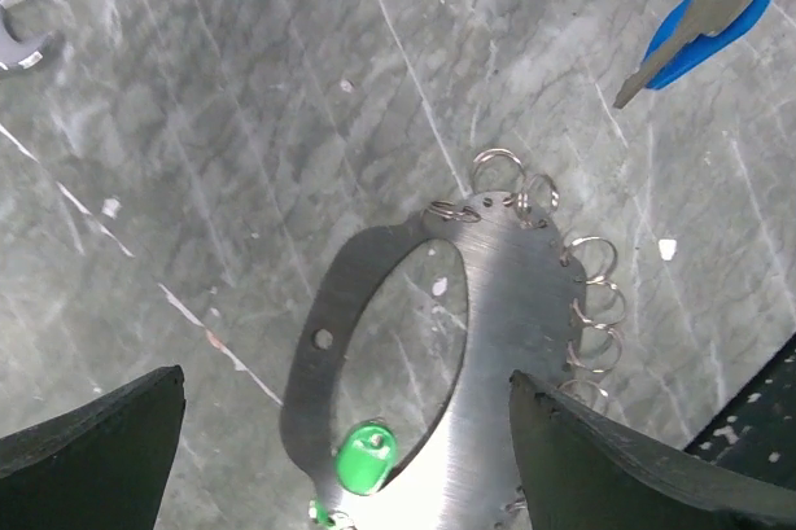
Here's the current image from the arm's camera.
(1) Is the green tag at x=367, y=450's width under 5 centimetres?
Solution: yep
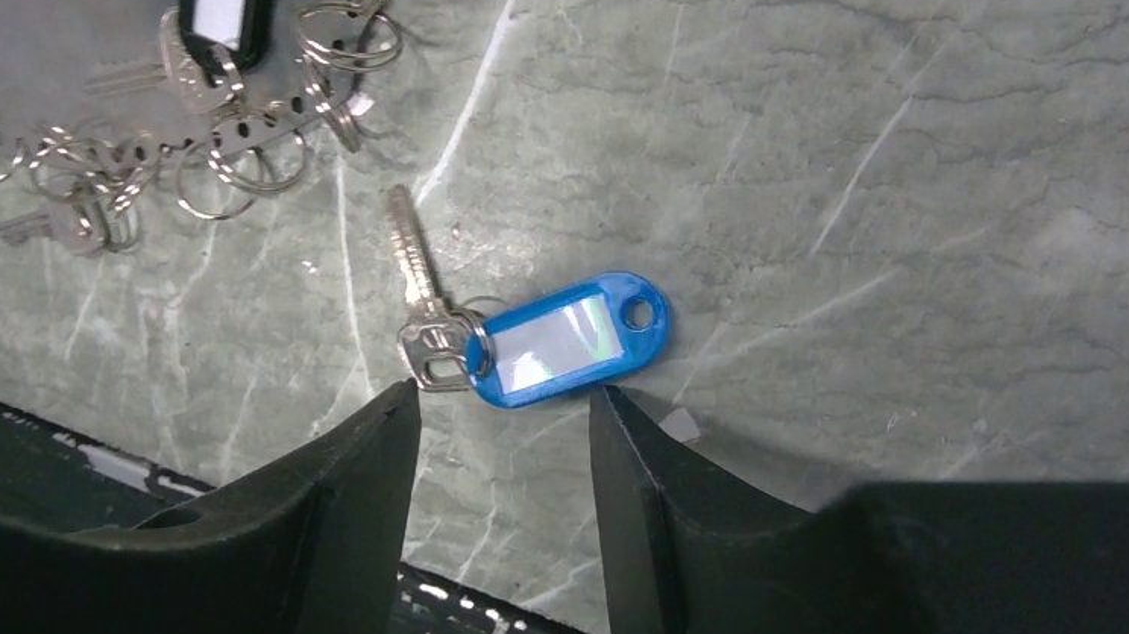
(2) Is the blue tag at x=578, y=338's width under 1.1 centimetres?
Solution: nope
